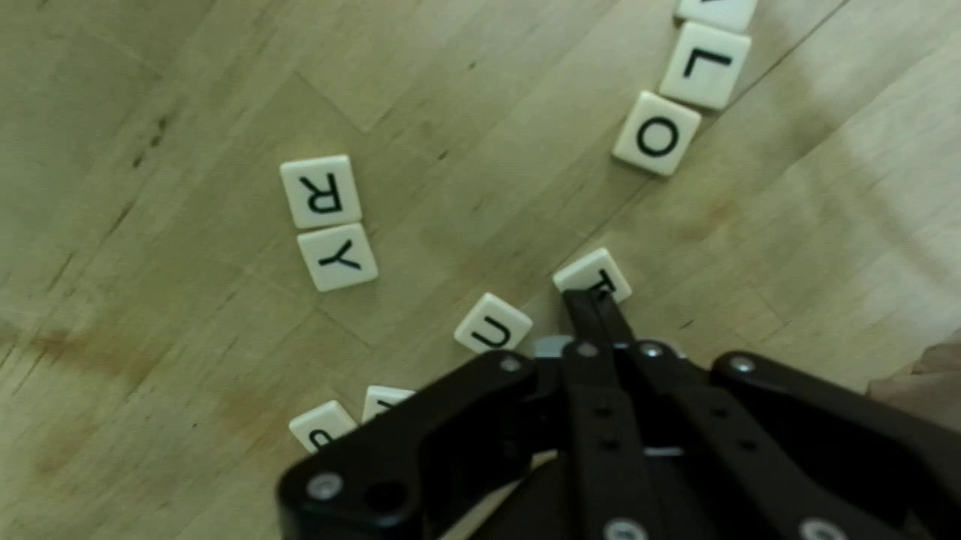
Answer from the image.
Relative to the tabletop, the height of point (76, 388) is 0 cm.
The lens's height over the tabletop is 15 cm.
